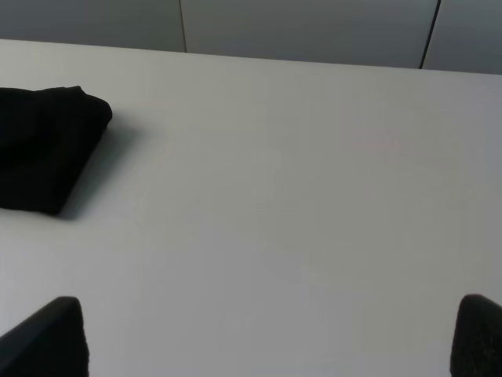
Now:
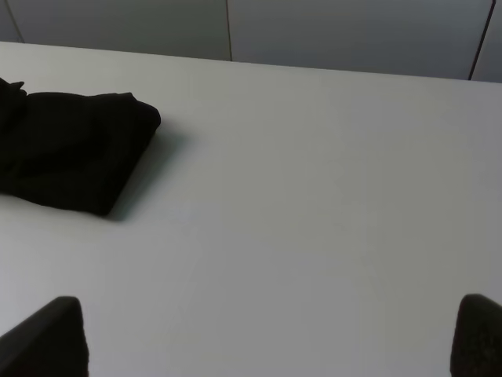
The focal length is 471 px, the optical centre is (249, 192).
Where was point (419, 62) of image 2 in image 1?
[371, 52]
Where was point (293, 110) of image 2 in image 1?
[249, 101]
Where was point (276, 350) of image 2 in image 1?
[236, 344]
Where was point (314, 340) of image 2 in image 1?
[274, 331]
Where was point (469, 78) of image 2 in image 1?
[420, 67]
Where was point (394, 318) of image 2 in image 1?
[351, 305]
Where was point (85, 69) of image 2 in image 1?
[31, 63]
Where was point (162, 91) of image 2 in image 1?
[114, 84]
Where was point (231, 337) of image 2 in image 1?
[190, 333]
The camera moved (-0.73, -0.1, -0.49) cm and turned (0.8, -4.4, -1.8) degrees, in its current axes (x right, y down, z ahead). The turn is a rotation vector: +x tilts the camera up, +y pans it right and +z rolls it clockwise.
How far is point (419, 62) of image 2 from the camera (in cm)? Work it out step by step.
Same point in image 1: (371, 52)
Lens distortion: small
Corrected for the turn = (371, 52) rotated by (-0.8, 4.4, 1.8) degrees = (414, 60)
Disparity in x = 414 - 419 = -5 px, too small to triangulate
Depth ≈ 73.3 cm
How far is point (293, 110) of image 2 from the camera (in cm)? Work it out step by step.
Same point in image 1: (249, 101)
Lens distortion: small
Corrected for the turn = (249, 101) rotated by (-0.8, 4.4, 1.8) degrees = (288, 108)
Disparity in x = 288 - 293 = -5 px, too small to triangulate
Depth ≈ 60.8 cm
